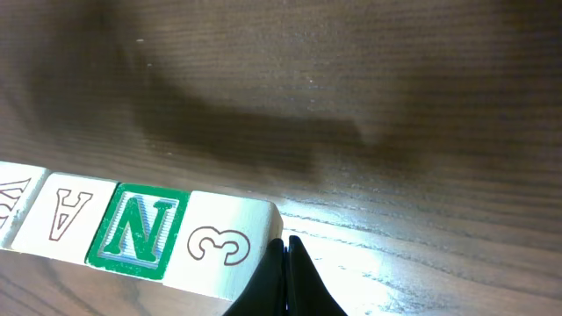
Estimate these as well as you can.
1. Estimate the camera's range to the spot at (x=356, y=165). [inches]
5.6
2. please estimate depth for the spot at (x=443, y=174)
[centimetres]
12.9
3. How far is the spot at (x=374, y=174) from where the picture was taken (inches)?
5.5
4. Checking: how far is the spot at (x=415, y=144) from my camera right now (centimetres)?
13.2
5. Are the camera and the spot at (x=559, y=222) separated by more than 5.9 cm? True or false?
true
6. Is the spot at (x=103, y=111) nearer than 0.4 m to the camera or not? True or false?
true
